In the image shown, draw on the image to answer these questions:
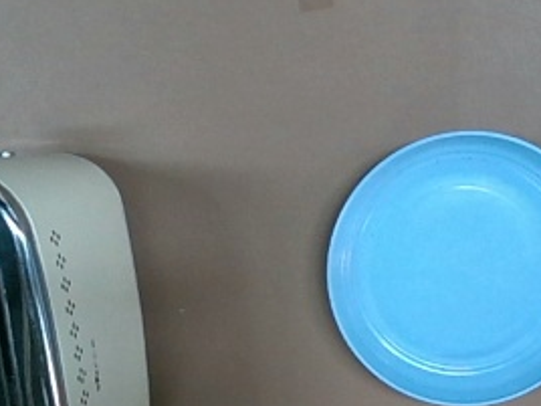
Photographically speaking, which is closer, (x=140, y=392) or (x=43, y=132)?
(x=140, y=392)

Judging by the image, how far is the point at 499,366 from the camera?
55.8cm

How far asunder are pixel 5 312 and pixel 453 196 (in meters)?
0.308

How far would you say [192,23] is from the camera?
56.9 cm

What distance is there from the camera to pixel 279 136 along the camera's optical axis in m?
0.570

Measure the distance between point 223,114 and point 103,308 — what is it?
0.544 feet

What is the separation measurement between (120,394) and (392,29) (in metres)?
0.310

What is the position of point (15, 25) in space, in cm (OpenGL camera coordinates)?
(-17.9, 12.4, -58.2)

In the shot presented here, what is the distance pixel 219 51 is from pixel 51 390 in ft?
0.879

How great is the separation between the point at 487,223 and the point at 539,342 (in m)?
0.097

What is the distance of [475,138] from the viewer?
0.540 meters

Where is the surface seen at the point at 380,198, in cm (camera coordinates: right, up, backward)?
(7.8, 0.2, -55.3)

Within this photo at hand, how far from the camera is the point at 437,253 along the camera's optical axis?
55.8cm

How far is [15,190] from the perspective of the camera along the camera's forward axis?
42.3 centimetres

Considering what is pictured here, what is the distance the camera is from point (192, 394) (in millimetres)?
595

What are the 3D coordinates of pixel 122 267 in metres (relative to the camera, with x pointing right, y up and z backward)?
(-0.101, -0.045, -0.543)

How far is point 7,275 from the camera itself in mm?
409

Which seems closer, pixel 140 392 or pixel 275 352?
pixel 140 392

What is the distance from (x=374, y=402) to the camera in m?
0.582

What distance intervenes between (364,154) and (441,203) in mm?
65
